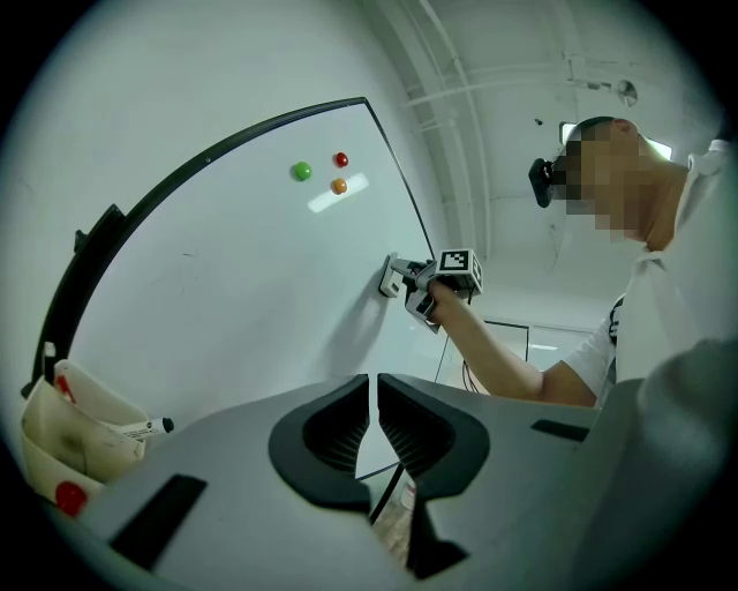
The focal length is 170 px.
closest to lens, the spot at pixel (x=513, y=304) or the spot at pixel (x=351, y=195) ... The spot at pixel (x=351, y=195).
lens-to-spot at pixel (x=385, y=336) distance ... 0.47 m.
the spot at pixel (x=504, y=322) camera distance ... 1.89 m.
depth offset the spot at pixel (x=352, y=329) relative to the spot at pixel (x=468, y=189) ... -1.21 m.
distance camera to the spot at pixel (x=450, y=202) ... 2.09 m.
